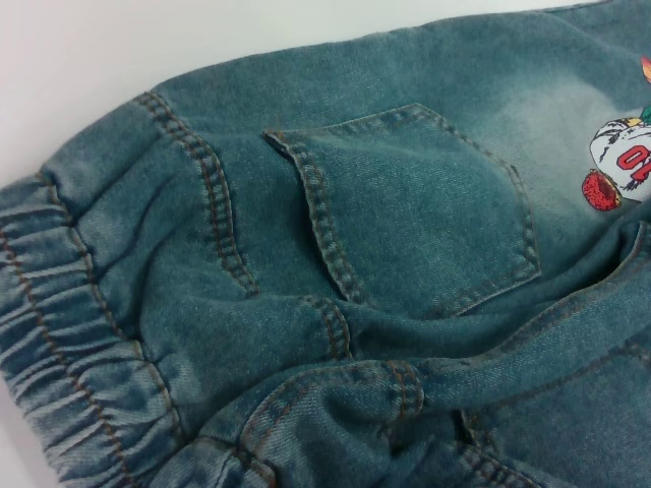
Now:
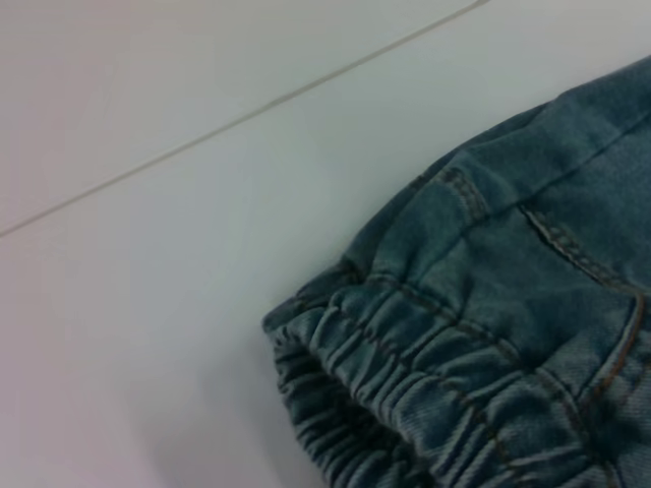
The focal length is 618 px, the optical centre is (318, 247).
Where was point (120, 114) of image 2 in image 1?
out of view
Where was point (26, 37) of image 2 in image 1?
out of view
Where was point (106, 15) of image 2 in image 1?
out of view
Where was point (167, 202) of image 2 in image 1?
out of view
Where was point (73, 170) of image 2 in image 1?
out of view
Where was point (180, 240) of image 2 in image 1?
out of view
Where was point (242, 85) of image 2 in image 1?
out of view
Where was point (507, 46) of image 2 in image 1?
out of view
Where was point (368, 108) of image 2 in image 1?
out of view
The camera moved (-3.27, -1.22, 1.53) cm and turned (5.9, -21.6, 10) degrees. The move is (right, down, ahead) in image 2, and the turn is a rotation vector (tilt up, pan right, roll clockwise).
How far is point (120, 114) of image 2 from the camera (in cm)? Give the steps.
Same point in image 1: out of view, so can't triangulate
Estimated depth ≈ 33.0 cm
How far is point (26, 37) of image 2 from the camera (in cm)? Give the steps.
Same point in image 1: out of view, so can't triangulate
Estimated depth ≈ 37.8 cm
